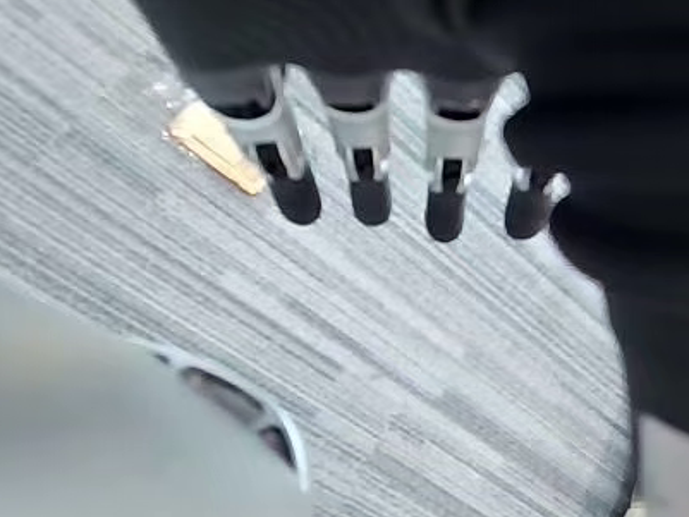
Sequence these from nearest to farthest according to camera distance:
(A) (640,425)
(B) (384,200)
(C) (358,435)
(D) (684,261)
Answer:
(D) (684,261), (A) (640,425), (B) (384,200), (C) (358,435)

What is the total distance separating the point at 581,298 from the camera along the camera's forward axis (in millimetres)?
738

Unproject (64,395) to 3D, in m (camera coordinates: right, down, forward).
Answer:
(-0.084, 0.043, 0.170)

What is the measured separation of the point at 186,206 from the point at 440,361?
1.123 feet

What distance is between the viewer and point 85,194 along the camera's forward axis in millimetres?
561

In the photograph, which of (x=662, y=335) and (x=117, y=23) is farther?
(x=117, y=23)

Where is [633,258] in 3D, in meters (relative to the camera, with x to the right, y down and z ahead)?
(0.035, 0.000, 0.059)

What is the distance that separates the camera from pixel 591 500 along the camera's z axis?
66.6 centimetres

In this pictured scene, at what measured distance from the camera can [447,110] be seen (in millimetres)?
143

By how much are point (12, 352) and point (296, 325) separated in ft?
1.407

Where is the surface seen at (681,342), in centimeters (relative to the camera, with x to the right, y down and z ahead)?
(4.5, 1.1, 6.2)

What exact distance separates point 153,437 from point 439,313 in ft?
1.669

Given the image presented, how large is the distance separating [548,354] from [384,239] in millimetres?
294

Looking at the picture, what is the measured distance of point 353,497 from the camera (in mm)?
570

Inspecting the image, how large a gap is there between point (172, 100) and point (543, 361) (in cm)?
56.0

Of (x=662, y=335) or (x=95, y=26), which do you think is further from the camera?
(x=95, y=26)

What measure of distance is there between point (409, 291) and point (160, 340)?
28.6 cm

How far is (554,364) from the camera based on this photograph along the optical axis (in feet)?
2.284

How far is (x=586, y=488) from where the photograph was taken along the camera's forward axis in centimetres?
66.9

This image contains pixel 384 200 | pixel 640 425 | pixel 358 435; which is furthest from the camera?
pixel 358 435

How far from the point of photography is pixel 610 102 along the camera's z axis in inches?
2.22

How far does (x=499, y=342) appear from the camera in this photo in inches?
26.62
